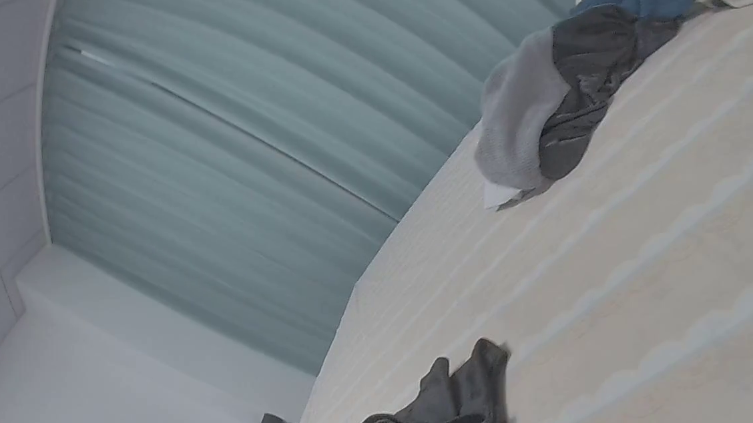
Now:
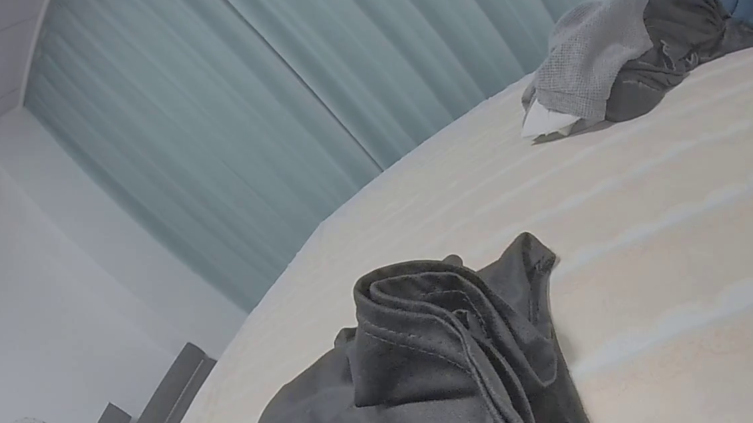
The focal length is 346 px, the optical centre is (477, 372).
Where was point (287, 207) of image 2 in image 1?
[322, 275]
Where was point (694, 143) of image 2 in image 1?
[606, 207]
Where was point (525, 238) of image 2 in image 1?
[481, 343]
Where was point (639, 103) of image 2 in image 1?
[568, 157]
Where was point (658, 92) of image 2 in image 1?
[583, 138]
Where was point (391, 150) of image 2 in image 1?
[398, 201]
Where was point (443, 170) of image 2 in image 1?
[438, 235]
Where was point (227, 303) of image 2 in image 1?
[293, 371]
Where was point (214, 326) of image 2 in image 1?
[286, 393]
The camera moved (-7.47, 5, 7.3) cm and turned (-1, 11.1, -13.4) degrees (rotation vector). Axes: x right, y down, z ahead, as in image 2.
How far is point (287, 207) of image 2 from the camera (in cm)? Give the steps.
Same point in image 1: (322, 275)
Lens distortion: too large to triangulate
Estimated depth ~ 166.8 cm
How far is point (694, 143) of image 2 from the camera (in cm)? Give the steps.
Same point in image 1: (606, 207)
Lens distortion: too large to triangulate
Estimated depth ~ 19.6 cm
